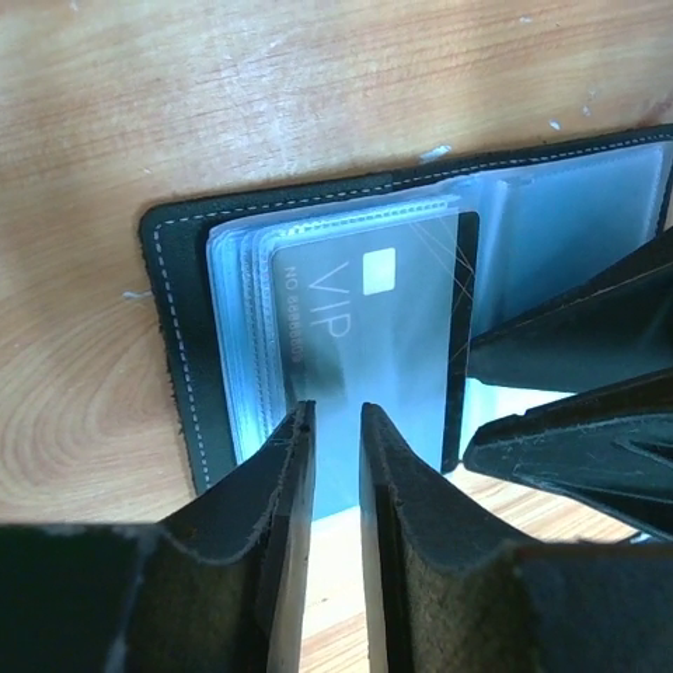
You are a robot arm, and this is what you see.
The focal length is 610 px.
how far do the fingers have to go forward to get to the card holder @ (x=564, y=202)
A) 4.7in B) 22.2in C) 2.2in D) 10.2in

C) 2.2in

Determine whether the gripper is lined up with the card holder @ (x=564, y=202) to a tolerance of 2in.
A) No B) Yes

A) No

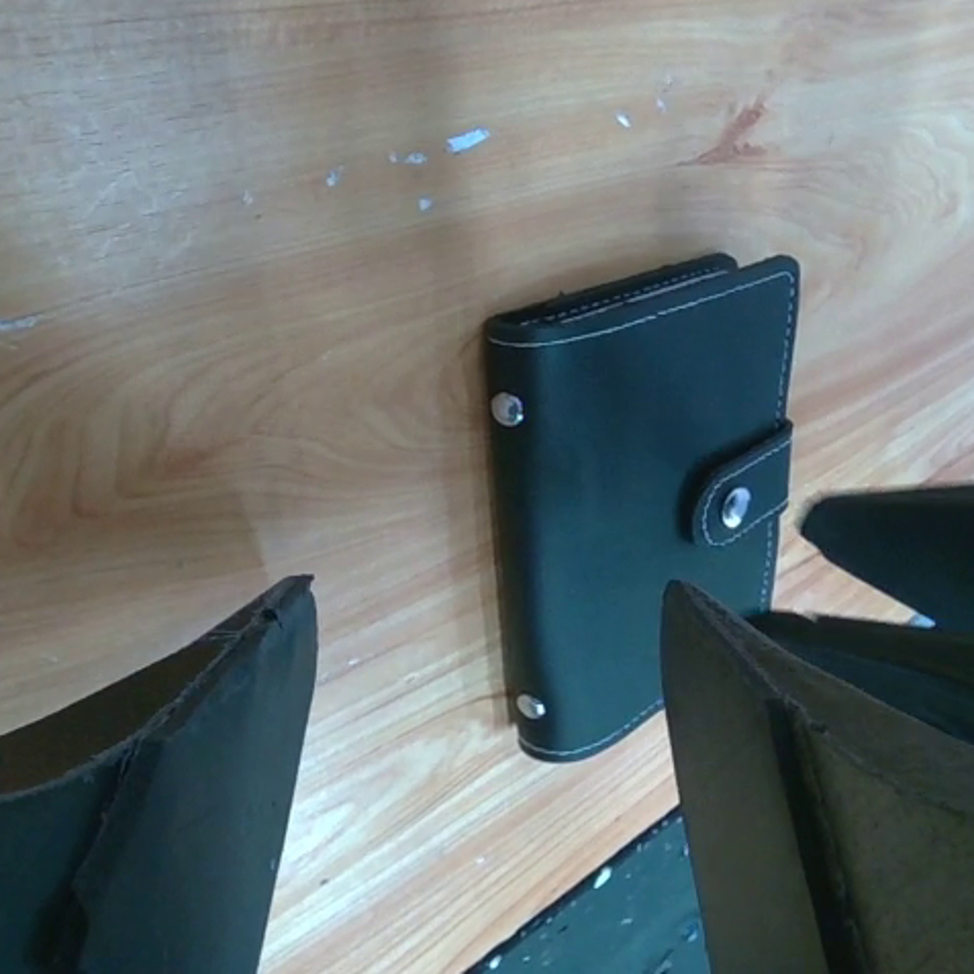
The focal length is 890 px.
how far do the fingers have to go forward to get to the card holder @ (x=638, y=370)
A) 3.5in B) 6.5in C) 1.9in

C) 1.9in

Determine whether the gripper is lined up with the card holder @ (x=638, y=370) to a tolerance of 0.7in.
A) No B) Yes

A) No

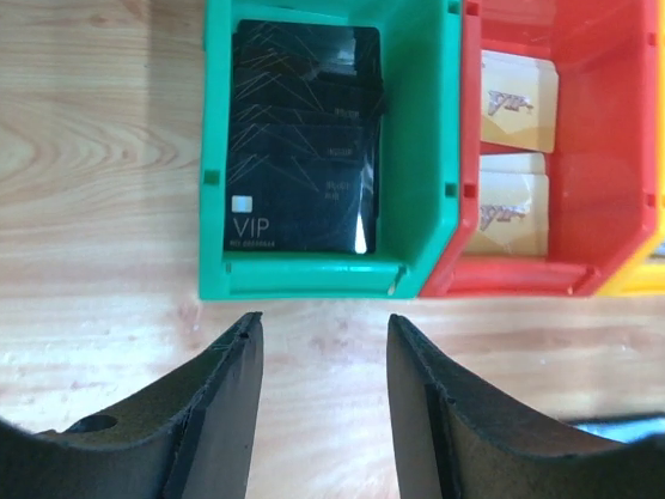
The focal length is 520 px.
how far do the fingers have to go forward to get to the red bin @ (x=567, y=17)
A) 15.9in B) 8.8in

B) 8.8in

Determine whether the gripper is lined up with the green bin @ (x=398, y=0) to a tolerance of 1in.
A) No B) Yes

A) No

